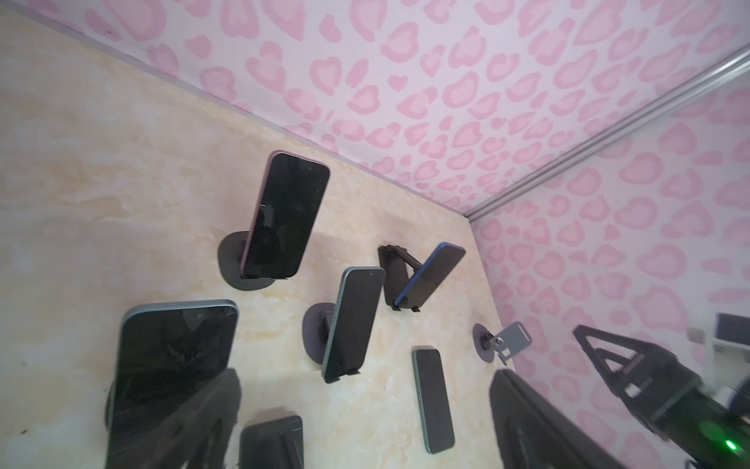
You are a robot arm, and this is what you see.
Q1. Give the along-axis distance from the fingertip plane to the round stand at (313, 331).
A. 6.6 cm
B. 12.2 cm
C. 40.9 cm
D. 22.3 cm
A1. D

Q2. From the fingertips, how far forward (along the gripper axis) is the blue phone at (428, 277)?
A. 31.5 cm
B. 52.0 cm
A2. A

Q3. Relative to my gripper, is the blue phone at (428, 277) on the left or the right?
A. right
B. left
A3. A

Q4. Left/right offset of the round stand at (313, 331) with respect to the end effector?
A. 7.1 cm to the left
B. 7.1 cm to the right
A4. A

